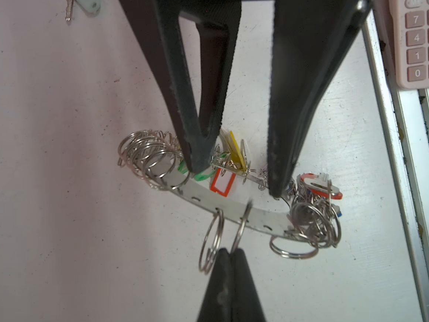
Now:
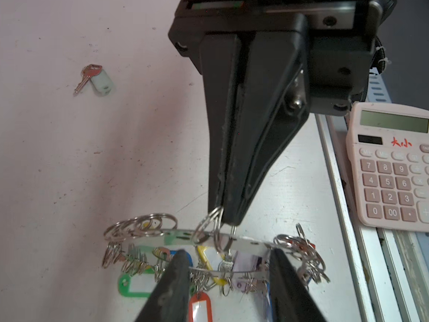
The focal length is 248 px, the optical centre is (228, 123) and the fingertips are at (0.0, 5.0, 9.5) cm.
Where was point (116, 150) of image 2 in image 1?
[133, 74]
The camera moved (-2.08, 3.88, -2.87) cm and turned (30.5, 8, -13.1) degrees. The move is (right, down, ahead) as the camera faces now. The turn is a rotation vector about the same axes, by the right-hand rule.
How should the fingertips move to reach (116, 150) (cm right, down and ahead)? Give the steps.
Same point in image 1: (133, 74)
Lens distortion: small, but non-square pixels can throw off triangulation
Depth by eye: about 30.9 cm
Right of the camera: about -14.0 cm
Down from the camera: about 3.1 cm
From the fingertips = (right, down, depth) - fingertips = (-14.0, 3.1, 30.9) - (0.0, 5.0, 9.5) = (-14.0, -1.9, 21.4) cm
If I closed now, would that point be between the fingertips? no
